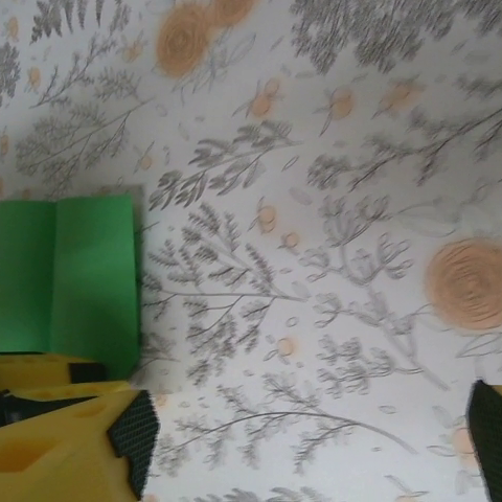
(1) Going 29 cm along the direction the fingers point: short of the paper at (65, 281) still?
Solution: nope
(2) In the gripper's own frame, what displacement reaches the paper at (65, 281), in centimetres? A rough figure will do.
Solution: left 16 cm, then down 6 cm, then forward 16 cm
